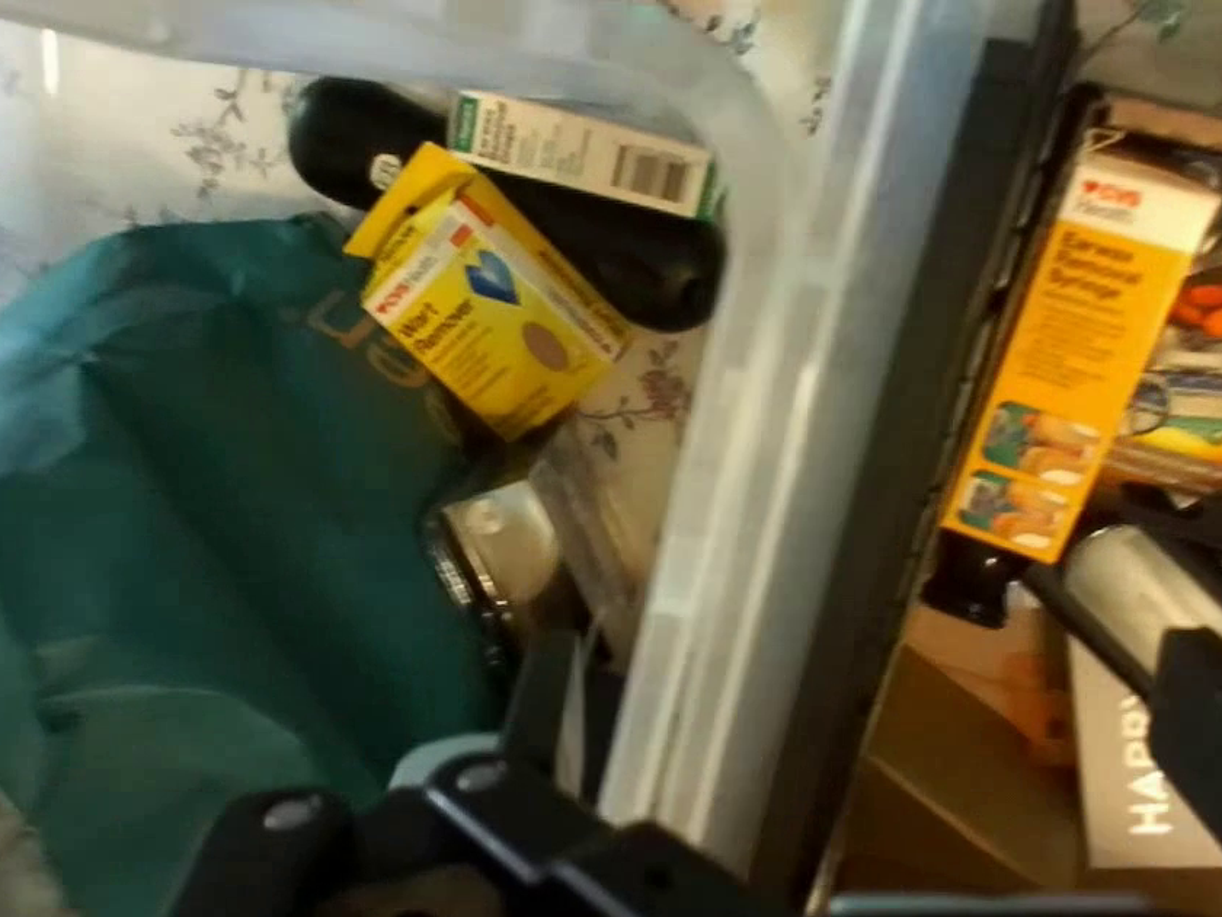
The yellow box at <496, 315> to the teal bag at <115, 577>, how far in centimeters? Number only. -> 20.1
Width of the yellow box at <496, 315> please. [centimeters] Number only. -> 11.2
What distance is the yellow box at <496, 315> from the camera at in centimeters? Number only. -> 44.8
